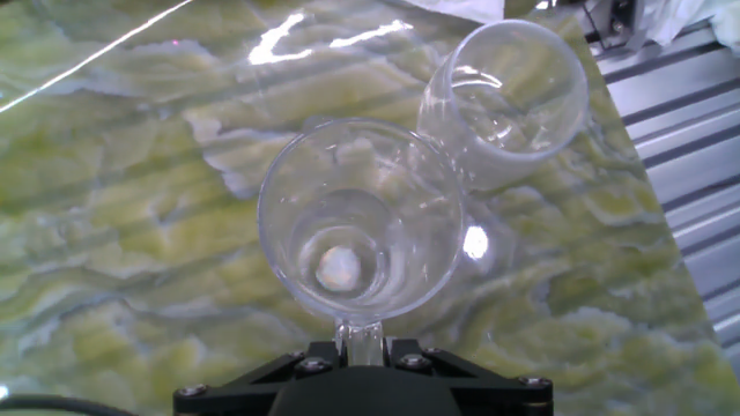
[INFO] lens-to-point (138, 118) distance: 378 millimeters
[INFO] point (258, 299) depth from viewpoint: 366 millimeters
[INFO] point (681, 374) camera depth: 403 millimeters
[INFO] estimated 3D distance, point (258, 299) to point (215, 262): 40 millimeters
[INFO] camera range to point (214, 57): 397 millimeters
